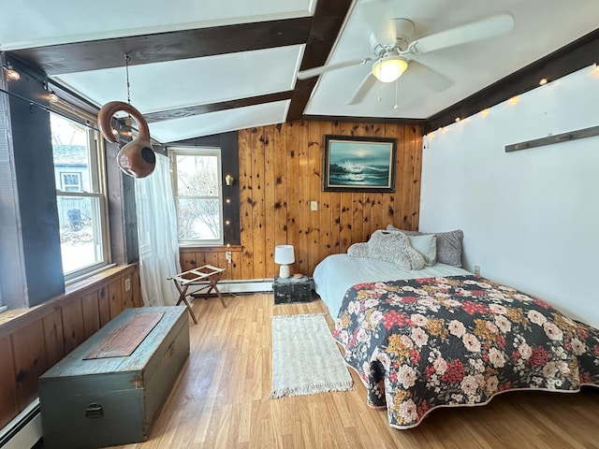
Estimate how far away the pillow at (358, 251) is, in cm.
325.1
